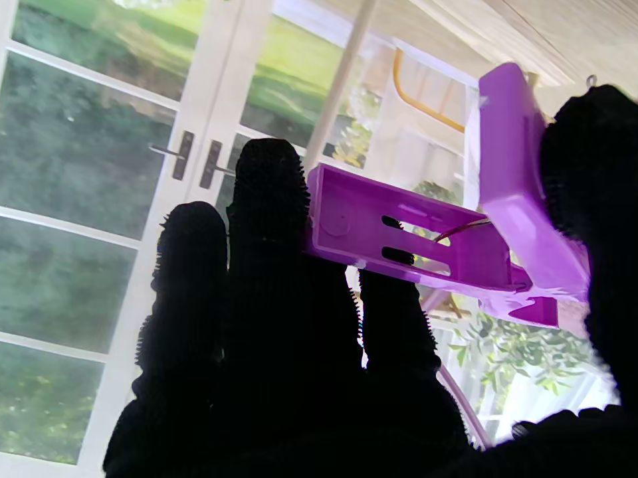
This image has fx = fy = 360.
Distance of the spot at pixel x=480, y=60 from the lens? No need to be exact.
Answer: From the viewpoint of this photo, the spot at pixel x=480, y=60 is 52 centimetres away.
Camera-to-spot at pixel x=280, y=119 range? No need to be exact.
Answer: Looking through the camera, the spot at pixel x=280, y=119 is about 59 centimetres away.
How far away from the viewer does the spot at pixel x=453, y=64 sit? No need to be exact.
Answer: From the viewpoint of this photo, the spot at pixel x=453, y=64 is 57 centimetres away.
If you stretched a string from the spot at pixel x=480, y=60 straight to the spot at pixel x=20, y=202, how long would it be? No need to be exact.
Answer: Measured point to point, the spot at pixel x=480, y=60 and the spot at pixel x=20, y=202 are 69 centimetres apart.
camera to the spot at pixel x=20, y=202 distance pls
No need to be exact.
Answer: The image puts the spot at pixel x=20, y=202 at a depth of 53 centimetres.
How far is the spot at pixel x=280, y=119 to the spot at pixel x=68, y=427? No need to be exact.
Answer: Taking depth into account, the spot at pixel x=280, y=119 and the spot at pixel x=68, y=427 are 58 centimetres apart.
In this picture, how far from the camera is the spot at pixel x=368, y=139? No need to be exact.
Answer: The spot at pixel x=368, y=139 sits 62 centimetres from the camera.
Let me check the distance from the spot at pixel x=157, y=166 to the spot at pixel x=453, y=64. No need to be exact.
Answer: The distance from the spot at pixel x=157, y=166 to the spot at pixel x=453, y=64 is 49 centimetres.
